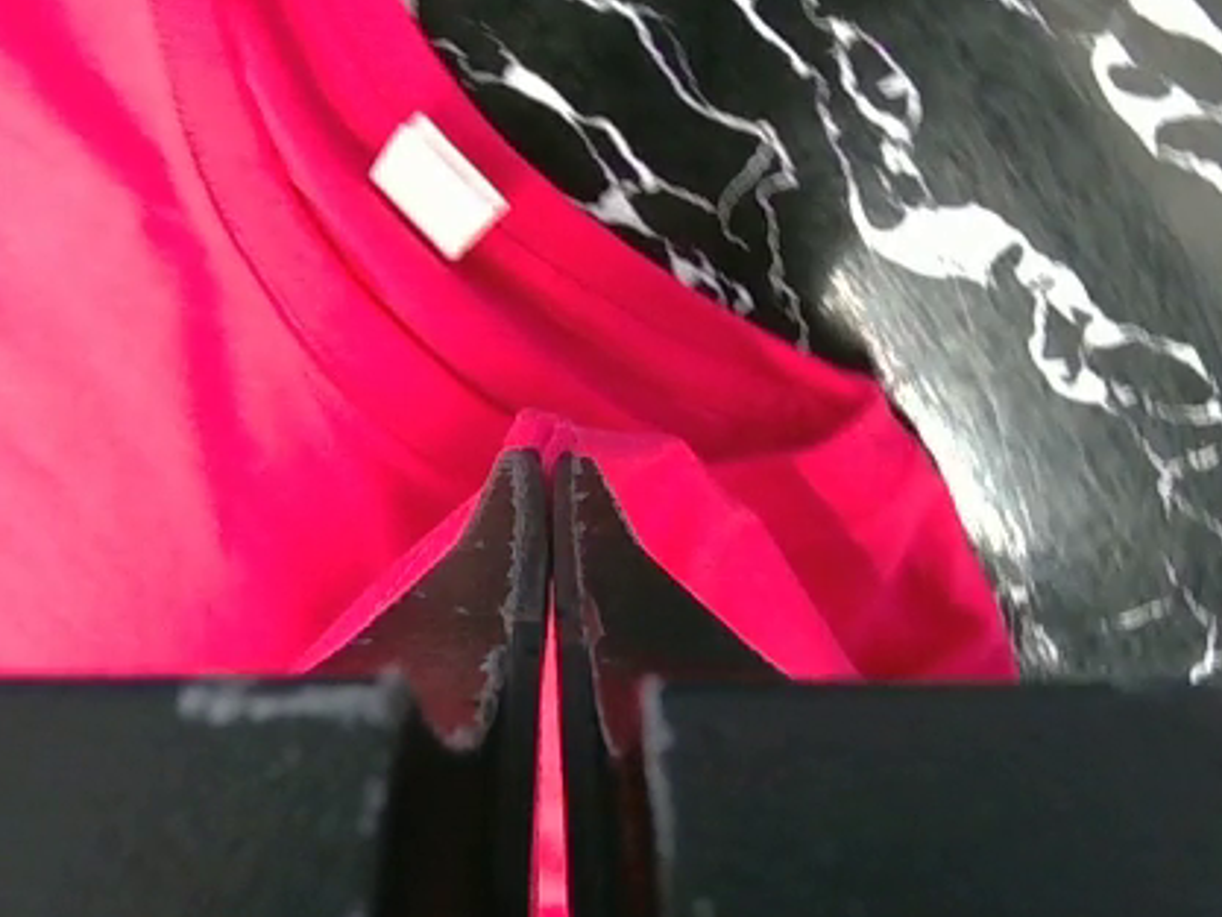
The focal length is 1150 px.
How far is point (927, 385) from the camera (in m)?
0.250
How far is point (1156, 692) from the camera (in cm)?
3.4
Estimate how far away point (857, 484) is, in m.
0.234
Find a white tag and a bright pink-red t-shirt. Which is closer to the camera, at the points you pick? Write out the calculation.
White tag: pixel (438, 188), depth ≈ 24.1 cm
Bright pink-red t-shirt: pixel (39, 353), depth ≈ 28.1 cm
Compare the depths: 24.1 < 28.1
Closer: white tag
